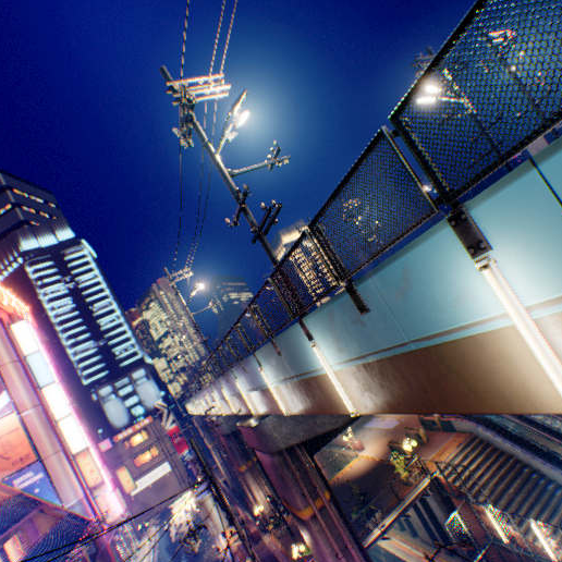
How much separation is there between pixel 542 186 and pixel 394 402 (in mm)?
4612

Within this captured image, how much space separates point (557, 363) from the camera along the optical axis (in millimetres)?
3436

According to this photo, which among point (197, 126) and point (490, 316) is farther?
point (197, 126)

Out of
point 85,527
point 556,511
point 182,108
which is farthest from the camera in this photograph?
point 85,527

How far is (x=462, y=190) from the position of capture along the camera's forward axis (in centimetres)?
350

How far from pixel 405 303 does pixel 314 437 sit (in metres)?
13.5

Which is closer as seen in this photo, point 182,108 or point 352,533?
point 182,108

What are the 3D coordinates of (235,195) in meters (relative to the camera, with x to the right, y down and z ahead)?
(-1.24, -2.37, 9.98)

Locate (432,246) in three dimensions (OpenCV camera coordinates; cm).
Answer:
(189, -42, 423)

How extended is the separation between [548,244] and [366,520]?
20.7 metres

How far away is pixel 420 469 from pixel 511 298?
69.9 ft

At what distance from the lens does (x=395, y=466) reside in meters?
21.5

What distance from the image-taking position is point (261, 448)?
15.0 metres

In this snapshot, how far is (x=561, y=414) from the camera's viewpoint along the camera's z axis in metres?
21.0

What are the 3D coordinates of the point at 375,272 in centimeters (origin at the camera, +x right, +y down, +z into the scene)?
(147, -11, 533)

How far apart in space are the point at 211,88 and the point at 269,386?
9.85 metres

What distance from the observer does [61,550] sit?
20348 mm

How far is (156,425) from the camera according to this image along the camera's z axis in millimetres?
55491

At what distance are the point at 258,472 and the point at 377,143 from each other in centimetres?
2834

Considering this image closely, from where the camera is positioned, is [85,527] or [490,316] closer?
[490,316]

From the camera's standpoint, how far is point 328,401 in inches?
353

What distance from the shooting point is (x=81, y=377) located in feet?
261

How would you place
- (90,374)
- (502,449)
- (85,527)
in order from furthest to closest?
1. (90,374)
2. (85,527)
3. (502,449)
